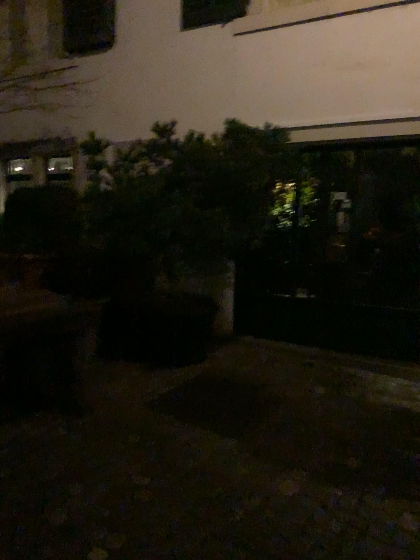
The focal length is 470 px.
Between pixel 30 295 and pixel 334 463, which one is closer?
pixel 334 463

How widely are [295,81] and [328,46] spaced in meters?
0.39

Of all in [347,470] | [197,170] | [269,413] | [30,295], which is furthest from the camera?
[197,170]

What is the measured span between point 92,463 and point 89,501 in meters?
0.31

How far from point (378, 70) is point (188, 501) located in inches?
140

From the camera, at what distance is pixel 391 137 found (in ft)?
13.0

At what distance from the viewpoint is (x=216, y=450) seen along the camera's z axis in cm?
275

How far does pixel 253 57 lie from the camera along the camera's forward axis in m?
4.45

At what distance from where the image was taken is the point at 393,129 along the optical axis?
154 inches

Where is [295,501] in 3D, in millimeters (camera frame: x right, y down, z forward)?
(425, 1119, 2299)

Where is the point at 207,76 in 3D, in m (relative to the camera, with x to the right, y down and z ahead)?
(-0.01, -1.98, 4.69)

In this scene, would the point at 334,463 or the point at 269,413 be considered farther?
the point at 269,413

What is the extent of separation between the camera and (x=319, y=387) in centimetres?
374

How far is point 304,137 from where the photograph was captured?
4.27 meters

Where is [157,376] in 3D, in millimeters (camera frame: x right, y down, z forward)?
(-424, 841, 3834)

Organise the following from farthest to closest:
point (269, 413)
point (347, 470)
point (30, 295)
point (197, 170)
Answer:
point (197, 170) → point (269, 413) → point (30, 295) → point (347, 470)

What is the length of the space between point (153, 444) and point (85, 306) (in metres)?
0.95

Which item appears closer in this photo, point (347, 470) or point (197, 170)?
point (347, 470)

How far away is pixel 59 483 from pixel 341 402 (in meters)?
2.09

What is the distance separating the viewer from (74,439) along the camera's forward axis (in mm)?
2754

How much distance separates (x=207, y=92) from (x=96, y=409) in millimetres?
3234

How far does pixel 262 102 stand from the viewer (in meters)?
4.44

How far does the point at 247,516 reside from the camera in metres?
2.17
